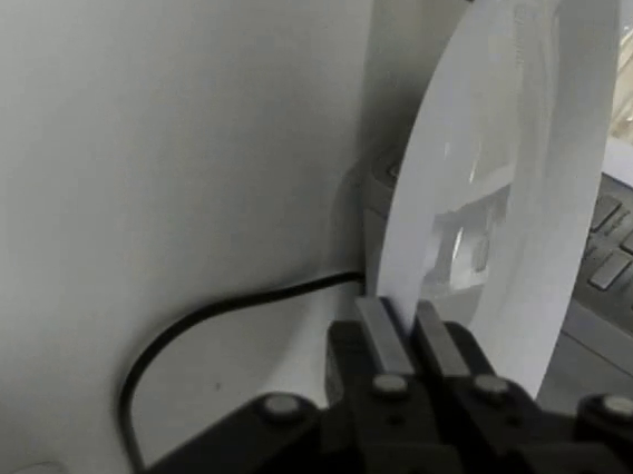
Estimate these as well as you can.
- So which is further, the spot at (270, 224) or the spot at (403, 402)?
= spot at (270, 224)
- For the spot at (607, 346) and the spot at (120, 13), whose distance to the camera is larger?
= spot at (607, 346)
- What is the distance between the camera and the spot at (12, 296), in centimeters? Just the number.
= 29.0
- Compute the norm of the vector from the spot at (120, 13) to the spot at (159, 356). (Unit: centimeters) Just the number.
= 18.9
